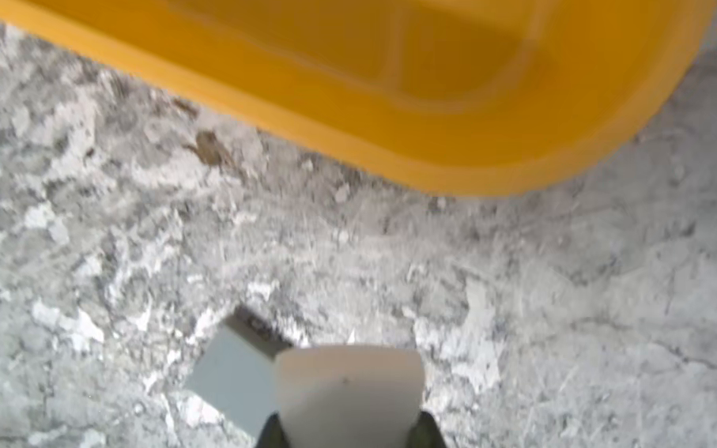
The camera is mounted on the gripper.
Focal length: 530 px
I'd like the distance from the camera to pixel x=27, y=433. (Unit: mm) About 199 millimetres
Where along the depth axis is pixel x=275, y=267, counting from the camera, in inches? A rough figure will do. About 7 inches
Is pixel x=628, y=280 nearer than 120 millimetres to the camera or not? No
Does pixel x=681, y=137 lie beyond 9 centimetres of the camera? Yes
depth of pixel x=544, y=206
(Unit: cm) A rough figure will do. About 18 centimetres
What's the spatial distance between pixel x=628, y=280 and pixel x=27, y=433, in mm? About 215 millimetres
